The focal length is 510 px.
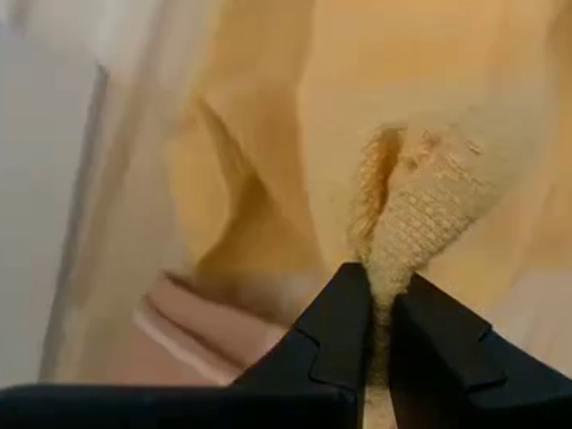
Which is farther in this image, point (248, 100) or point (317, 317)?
point (248, 100)

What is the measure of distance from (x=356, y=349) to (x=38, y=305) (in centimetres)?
31.4

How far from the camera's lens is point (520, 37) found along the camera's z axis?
0.858 feet

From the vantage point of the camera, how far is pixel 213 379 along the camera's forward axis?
0.891ft

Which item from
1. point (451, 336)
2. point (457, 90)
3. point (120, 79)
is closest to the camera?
point (451, 336)

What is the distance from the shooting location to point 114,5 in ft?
1.137

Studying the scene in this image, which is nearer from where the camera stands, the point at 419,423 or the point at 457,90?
the point at 419,423

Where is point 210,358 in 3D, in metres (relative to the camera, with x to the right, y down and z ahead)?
(-0.040, 0.077, 0.275)

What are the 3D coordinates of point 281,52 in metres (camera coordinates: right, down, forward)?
(-0.003, -0.098, 0.307)

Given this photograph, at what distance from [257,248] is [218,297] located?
1.62 inches

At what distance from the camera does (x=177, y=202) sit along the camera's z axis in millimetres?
303

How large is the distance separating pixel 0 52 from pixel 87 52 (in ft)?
0.297

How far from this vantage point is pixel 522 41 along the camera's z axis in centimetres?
26.1

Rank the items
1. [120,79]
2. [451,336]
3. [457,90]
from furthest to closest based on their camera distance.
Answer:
1. [120,79]
2. [457,90]
3. [451,336]

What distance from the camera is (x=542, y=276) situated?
26.7 centimetres

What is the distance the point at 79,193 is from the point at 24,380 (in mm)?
124

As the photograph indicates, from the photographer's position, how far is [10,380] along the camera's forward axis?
0.322 meters

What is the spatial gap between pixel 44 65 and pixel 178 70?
0.256ft

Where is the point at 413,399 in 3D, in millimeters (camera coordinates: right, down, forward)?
(19, 28, 77)

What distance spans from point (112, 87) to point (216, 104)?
9.2 centimetres

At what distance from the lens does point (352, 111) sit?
28.7 cm

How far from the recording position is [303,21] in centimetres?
30.5

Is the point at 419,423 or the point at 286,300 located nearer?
the point at 419,423
